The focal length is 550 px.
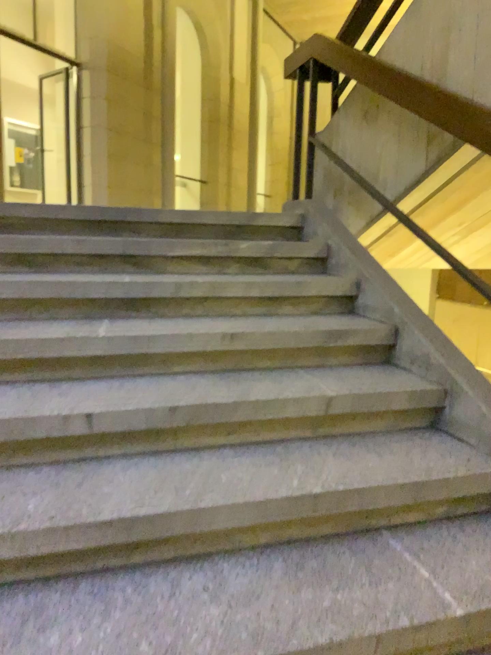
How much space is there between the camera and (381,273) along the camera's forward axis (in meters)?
2.41

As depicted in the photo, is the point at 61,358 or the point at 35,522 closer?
the point at 35,522

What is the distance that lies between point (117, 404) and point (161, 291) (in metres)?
0.65

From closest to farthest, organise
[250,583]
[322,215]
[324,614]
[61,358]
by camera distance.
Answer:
[324,614] < [250,583] < [61,358] < [322,215]

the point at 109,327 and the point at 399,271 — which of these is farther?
the point at 399,271

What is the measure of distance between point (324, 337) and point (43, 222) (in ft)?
4.86

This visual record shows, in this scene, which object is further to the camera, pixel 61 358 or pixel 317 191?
pixel 317 191

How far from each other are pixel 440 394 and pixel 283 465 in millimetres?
672

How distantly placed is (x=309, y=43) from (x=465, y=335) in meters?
1.96

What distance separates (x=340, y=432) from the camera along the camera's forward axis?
5.98 feet

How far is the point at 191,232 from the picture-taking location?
9.37 feet

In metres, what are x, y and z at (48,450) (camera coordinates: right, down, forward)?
(-0.54, 0.36, 1.52)

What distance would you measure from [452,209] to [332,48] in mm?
1045

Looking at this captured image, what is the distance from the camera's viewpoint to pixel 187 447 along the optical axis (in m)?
1.62

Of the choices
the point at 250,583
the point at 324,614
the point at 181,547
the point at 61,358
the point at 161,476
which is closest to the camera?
the point at 324,614

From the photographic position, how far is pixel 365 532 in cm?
150

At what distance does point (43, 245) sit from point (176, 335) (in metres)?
0.86

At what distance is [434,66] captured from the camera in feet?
7.29

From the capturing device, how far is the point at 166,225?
290 centimetres

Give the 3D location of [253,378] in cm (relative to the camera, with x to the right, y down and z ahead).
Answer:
(3, 20, 189)

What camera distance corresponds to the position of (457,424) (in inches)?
71.3

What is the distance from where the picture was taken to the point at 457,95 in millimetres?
2092

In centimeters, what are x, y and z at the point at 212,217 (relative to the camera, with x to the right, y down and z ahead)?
(-18, -59, 314)
